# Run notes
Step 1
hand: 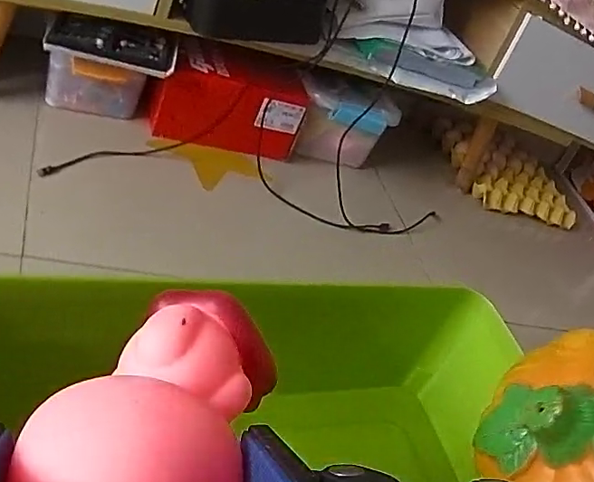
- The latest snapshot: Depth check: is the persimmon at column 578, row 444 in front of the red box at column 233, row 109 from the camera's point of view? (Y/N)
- Y
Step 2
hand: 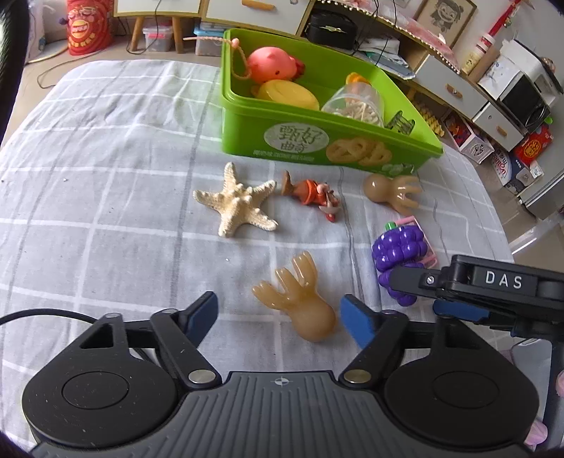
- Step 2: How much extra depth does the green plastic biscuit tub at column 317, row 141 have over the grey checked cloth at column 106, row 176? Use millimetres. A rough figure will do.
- About 43 millimeters.
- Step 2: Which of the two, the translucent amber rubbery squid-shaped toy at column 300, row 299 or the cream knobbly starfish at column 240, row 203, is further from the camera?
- The cream knobbly starfish is the farther one.
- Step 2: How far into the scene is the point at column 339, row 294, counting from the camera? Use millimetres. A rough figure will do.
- It's about 194 millimeters away.
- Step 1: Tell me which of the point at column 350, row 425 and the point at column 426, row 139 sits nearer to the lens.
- The point at column 350, row 425 is in front.
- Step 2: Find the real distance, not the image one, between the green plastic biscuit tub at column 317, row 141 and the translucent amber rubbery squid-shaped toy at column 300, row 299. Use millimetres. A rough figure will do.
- 142 millimeters or so.
